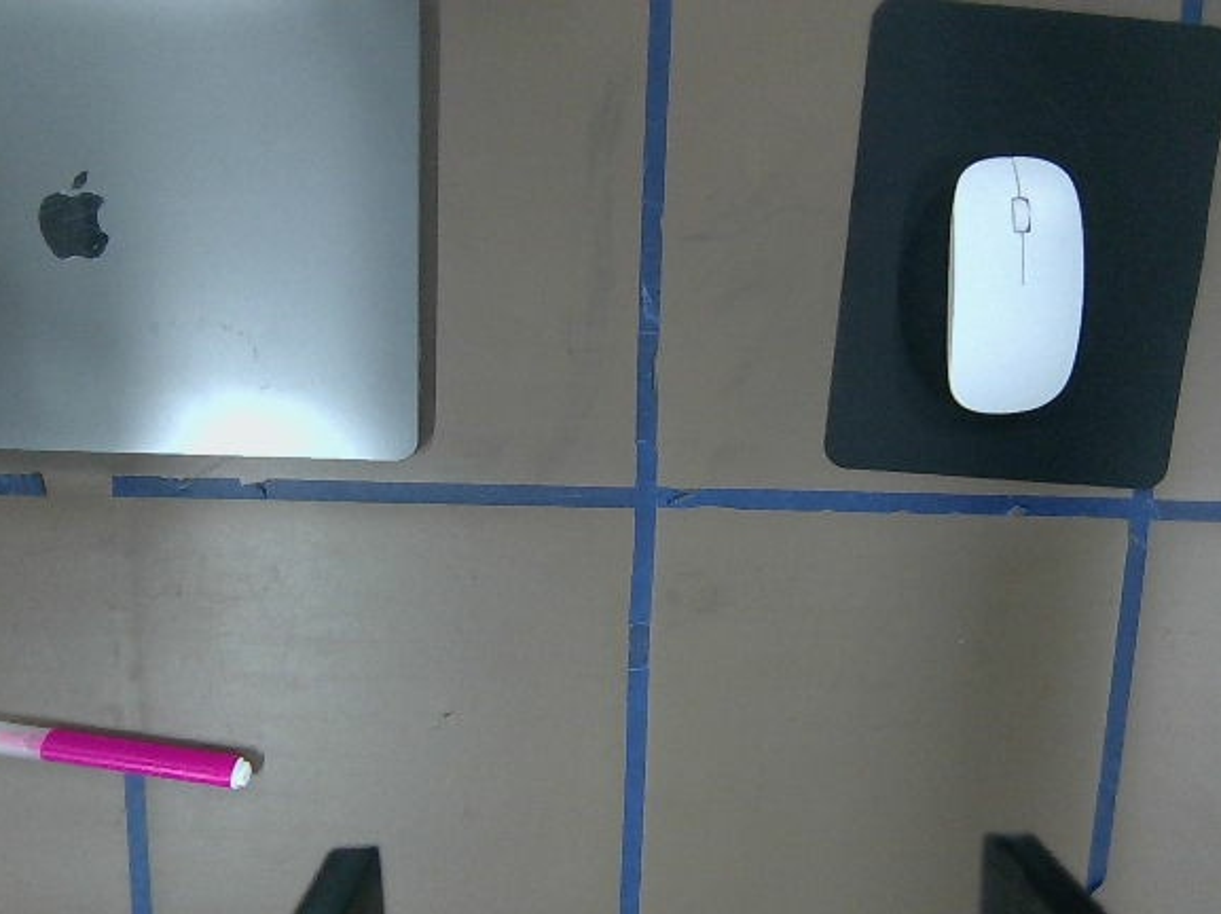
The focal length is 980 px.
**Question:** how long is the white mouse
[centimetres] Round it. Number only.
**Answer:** 11

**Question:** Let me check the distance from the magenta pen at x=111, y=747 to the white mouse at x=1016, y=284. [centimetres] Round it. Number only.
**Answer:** 47

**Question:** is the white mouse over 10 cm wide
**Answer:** no

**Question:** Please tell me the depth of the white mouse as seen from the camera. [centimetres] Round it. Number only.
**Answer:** 42

